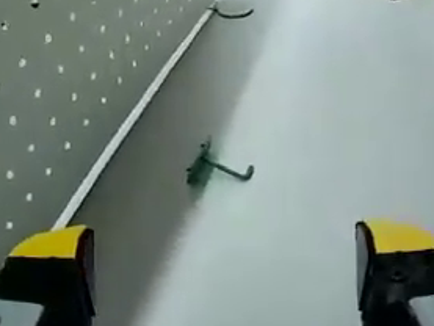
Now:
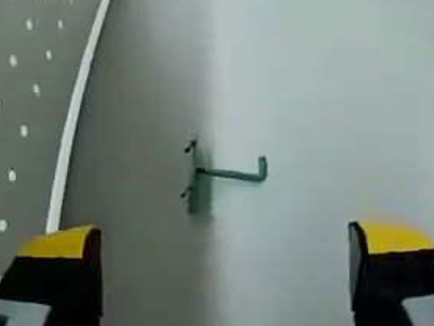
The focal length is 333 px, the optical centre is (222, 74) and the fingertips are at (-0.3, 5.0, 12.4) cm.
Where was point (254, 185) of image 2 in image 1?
[240, 181]
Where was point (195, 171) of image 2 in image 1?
[202, 159]
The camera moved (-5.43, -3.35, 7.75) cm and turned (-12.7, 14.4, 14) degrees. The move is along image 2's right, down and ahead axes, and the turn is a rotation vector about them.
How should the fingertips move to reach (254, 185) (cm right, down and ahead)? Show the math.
Same point in image 1: (240, 181)
Lens distortion: small
With the camera's turn undone = (240, 181) rotated by (12.7, -14.4, -14) degrees = (173, 108)
Disparity in x = 173 - 254 = -81 px
Pixels from centre = 173 - 222 = -49 px
Depth = (focal length × move right - pixels from centre × move ahead) / disparity = (333 × (-5.43) - (-49) × 7.75) / (-81) = (-1808.19 - (-379.75)) / (-81) = -1428.44 / (-81) = 17.6 cm
Right of the camera ≈ 1.8 cm
Down from the camera ≈ 6.2 cm
Offset = (right, down, depth) - fingertips = (1.8, 6.2, 17.6) - (-0.3, 5.0, 12.4) = (2.1, 1.2, 5.2) cm
Is that point where the fingertips would close? no
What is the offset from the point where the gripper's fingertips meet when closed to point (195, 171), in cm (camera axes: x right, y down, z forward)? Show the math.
Same point in image 1: (202, 159)
Lens distortion: small
With the camera's turn undone = (202, 159) rotated by (12.7, -14.4, -14) degrees = (130, 98)
Disparity in y = 98 - 171 = -73 px
Pixels from centre = 98 - 74 = 24 px
Depth = (focal length × move down - pixels from centre × move ahead) / disparity = (333 × (-3.35) - 24 × 7.75) / (-73) = (-1115.55 - 186) / (-73) = -1301.55 / (-73) = 17.8 cm
Right of the camera ≈ -1.5 cm
Down from the camera ≈ 5.4 cm
Offset = (right, down, depth) - fingertips = (-1.5, 5.4, 17.8) - (-0.3, 5.0, 12.4) = (-1.2, 0.4, 5.4) cm
Is that point where the fingertips would close? no
